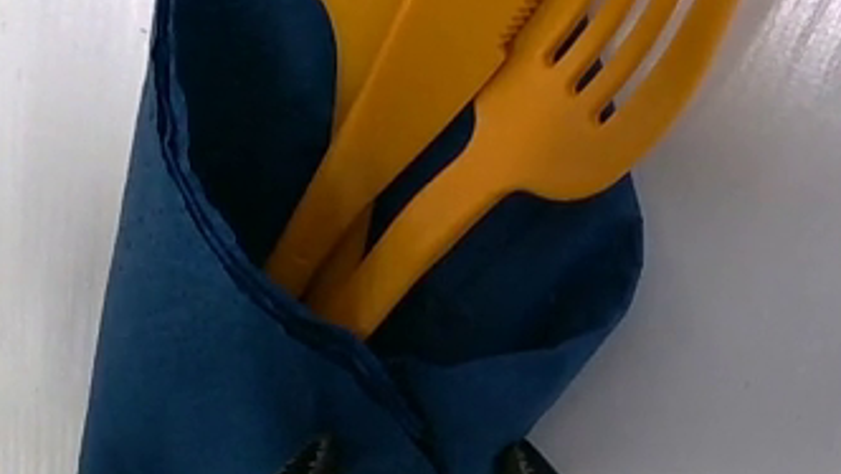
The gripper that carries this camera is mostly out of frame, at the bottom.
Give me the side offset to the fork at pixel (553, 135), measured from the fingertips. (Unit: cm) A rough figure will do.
right: 2cm
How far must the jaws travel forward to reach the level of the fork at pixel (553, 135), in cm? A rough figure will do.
2cm
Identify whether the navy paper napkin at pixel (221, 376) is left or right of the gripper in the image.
left
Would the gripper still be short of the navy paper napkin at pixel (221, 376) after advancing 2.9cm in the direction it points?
no
